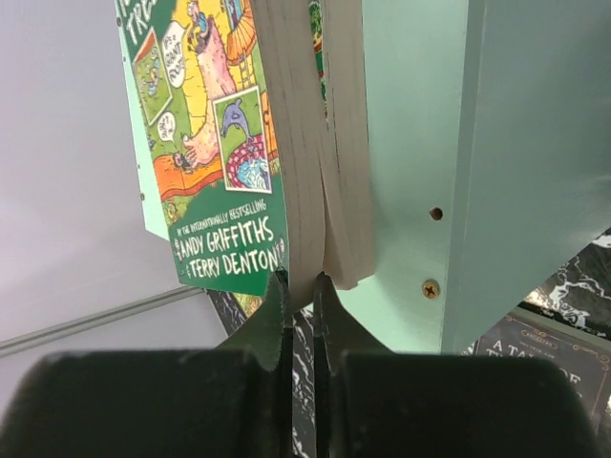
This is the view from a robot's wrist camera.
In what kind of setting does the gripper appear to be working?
It appears to be working at a pale shelf unit or similar piece of furniture.
checking depth order, point x=530, y=281 or point x=458, y=331 nearer the camera?
point x=458, y=331
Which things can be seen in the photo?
Books, pale panels, a screw, a small hole, black gripper fingers, and a dark item with lettering
From where this photo was taken, how far away is point x=176, y=195? Use cm. Just the number.
20.9
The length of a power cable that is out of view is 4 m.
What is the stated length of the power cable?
The stated length of the power cable is 4 m.
Tell me the distance from the camera to the shelf wall at x=410, y=142. Use cm. Just the number.
14.5
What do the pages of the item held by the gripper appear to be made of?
Paper
